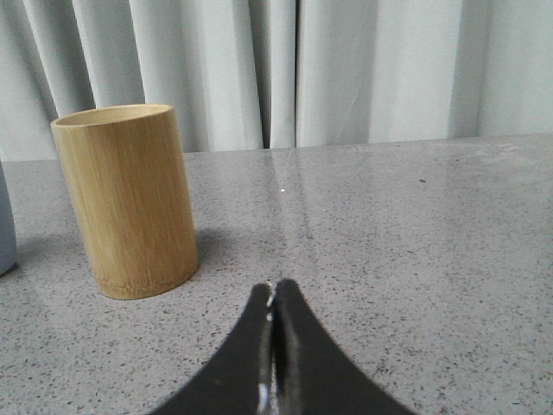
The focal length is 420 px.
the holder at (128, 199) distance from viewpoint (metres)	0.279
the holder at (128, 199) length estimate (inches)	5.8
